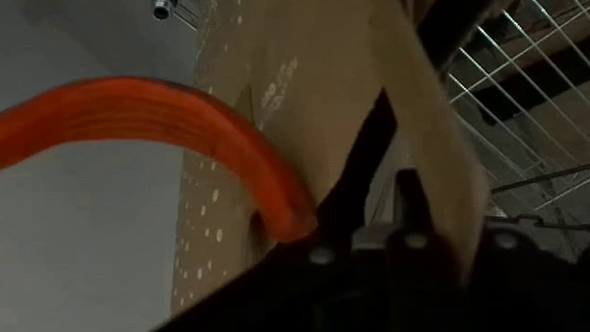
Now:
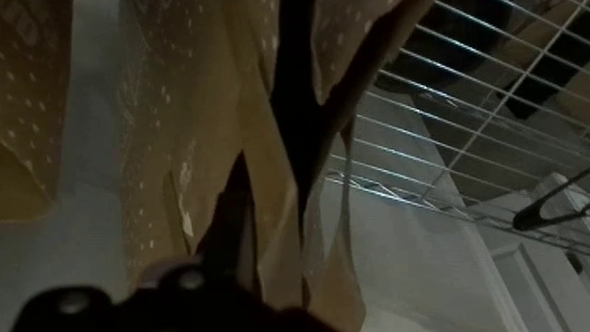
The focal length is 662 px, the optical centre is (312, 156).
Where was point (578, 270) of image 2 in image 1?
hidden
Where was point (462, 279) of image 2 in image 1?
hidden
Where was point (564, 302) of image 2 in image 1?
hidden
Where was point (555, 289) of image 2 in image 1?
hidden
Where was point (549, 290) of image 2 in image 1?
hidden
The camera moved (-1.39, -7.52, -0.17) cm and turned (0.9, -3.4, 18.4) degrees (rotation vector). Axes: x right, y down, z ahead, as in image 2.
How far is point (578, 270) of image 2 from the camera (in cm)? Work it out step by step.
In image 1: hidden, so can't triangulate
Estimated depth ~ 188.3 cm
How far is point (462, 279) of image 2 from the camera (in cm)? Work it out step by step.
In image 1: hidden, so can't triangulate
Estimated depth ~ 117.9 cm
